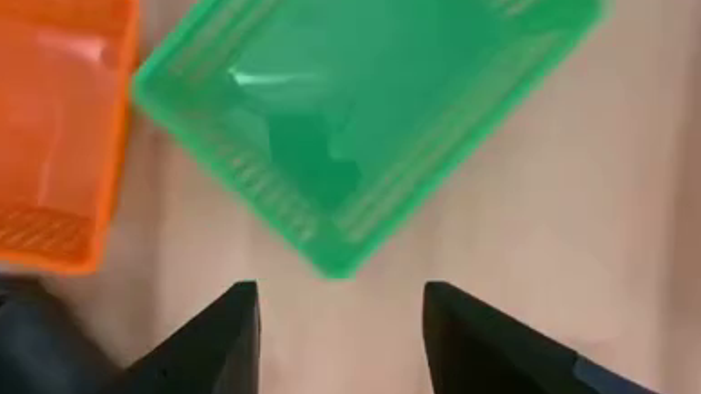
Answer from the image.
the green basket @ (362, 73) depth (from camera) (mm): 275
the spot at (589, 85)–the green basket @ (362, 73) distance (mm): 107
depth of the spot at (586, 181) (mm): 291
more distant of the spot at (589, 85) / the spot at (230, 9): spot at (589, 85)
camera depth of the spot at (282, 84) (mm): 272
